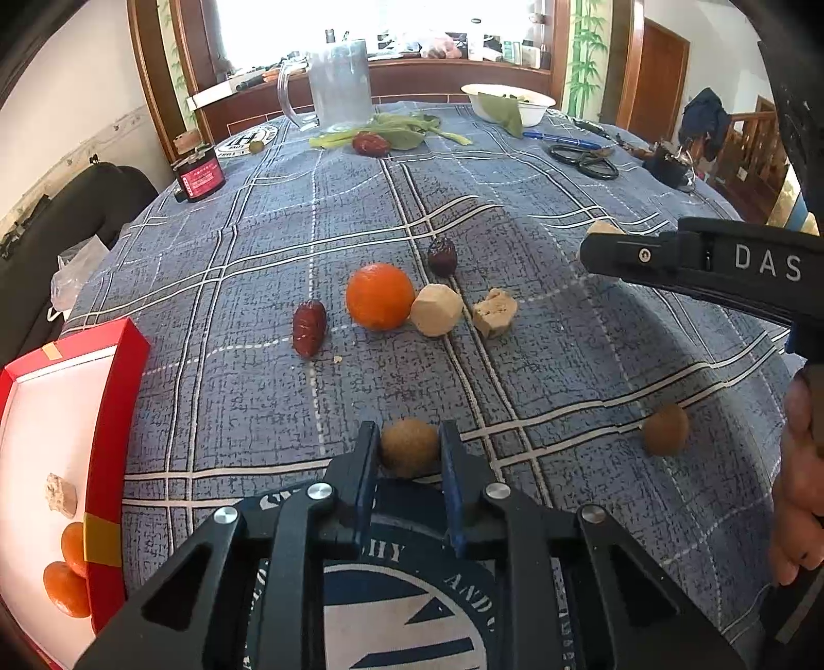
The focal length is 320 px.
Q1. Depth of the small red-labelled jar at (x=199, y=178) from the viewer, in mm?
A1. 272 mm

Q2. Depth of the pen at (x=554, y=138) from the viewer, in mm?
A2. 340 mm

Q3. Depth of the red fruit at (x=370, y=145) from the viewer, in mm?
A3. 289 mm

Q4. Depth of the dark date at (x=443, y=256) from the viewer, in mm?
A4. 178 mm

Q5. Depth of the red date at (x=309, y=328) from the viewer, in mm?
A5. 149 mm

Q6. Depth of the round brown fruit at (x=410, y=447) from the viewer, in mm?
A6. 108 mm

